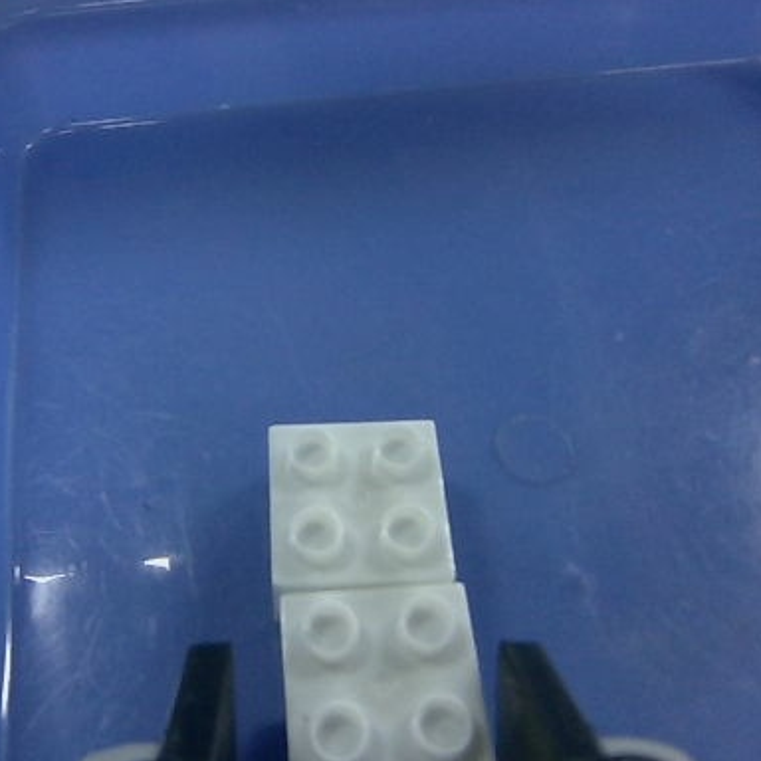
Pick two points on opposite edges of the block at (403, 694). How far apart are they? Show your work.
Physical span ≈ 3.1 cm
Edges: (286, 704), (480, 689)
Span in the image = sqrt((480 - 286)^2 + (704 - 689)^2) = 195 px
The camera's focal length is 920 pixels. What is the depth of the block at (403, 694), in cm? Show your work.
Distance from the camera = focal length * physical span / span in the image = 920 * 3.1 / 195 = 14.6 cm
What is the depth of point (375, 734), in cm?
14.4
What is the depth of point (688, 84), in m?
0.260
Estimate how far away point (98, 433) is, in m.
0.197
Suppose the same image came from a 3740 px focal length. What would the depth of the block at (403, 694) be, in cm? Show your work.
Distance from the camera = focal length * physical span / span in the image = 3740 * 3.1 / 195 = 59.5 cm
